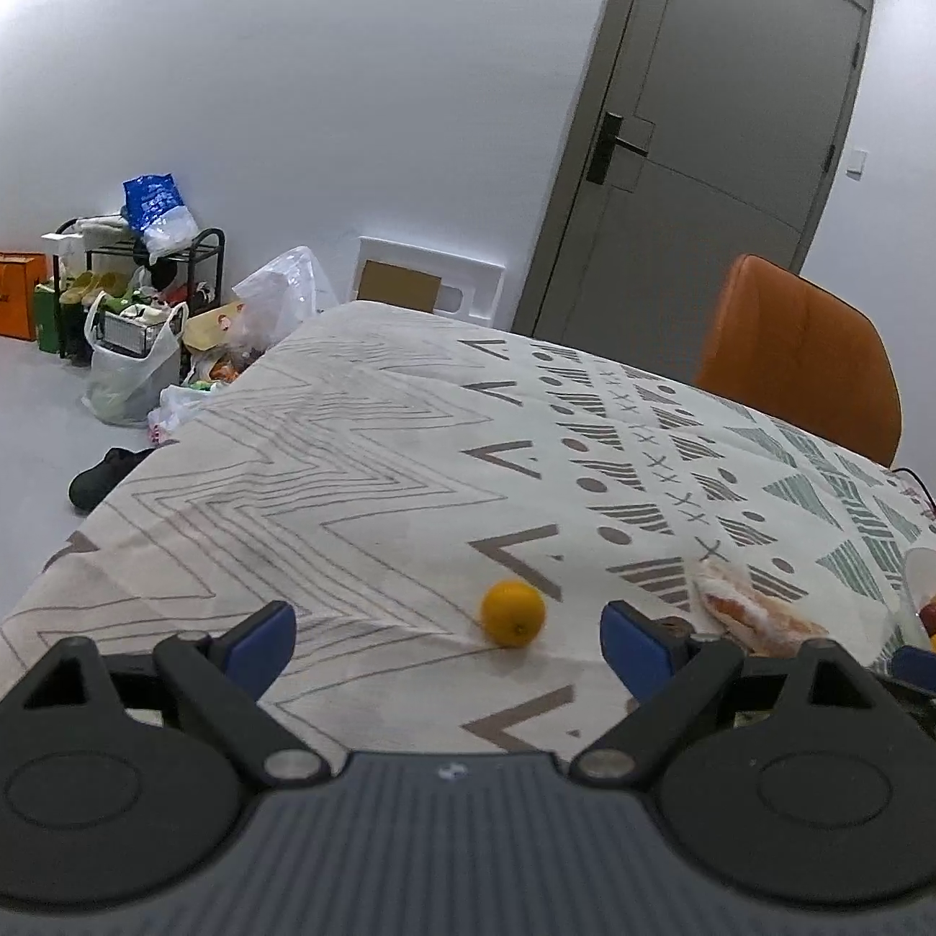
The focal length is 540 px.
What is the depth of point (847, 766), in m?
0.05
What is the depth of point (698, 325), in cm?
159.7
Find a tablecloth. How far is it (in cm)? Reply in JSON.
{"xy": [339, 475], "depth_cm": 25.4}
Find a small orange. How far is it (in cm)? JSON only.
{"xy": [513, 614], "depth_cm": 19.1}
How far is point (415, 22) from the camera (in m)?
1.14
